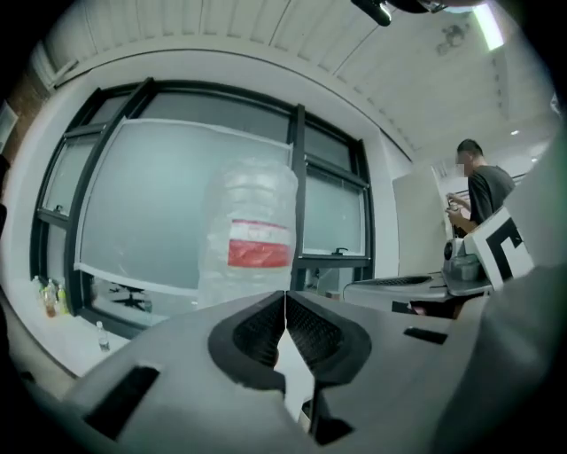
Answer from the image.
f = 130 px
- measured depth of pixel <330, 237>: 1.088m
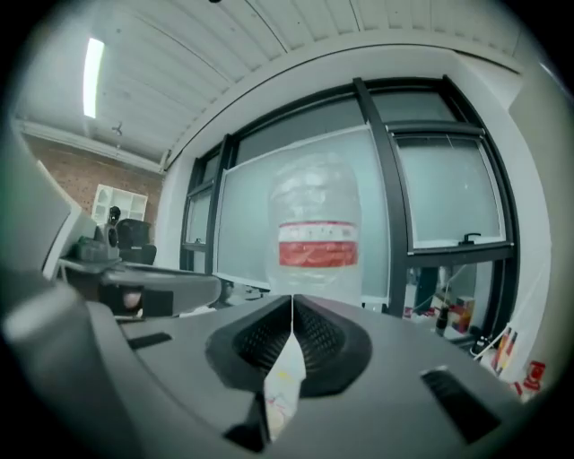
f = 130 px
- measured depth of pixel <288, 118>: 1.257m
